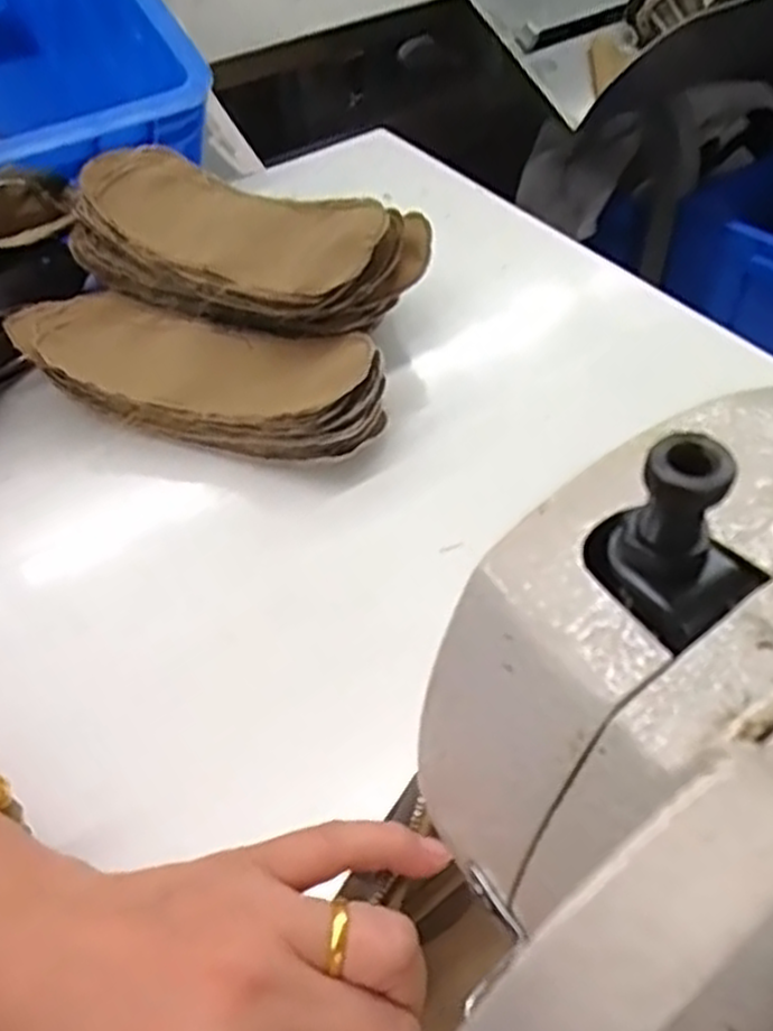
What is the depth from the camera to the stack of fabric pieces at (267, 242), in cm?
50.0
